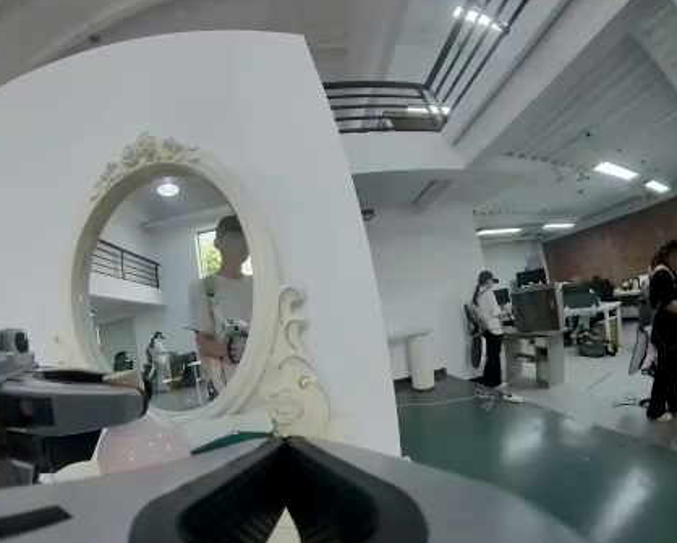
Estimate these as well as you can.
### What's the camera depth reading for the spot at pixel [447, 444]? Measure in cm.
149.8 cm

### What's the camera depth reading for the spot at pixel [318, 94]? Measure in cm.
60.7 cm

### What's the camera depth reading for the spot at pixel [191, 177]? Measure in cm.
46.6 cm

### What's the camera depth reading for the spot at pixel [272, 153]? Measure in cm.
52.2 cm

### What's the camera depth reading for the spot at pixel [109, 258]? Measure in cm.
41.9 cm

### What's the camera depth reading for the spot at pixel [502, 451]? Measure in cm.
128.8 cm

### Distance of the spot at pixel [442, 146] from camera < 300 cm?
yes

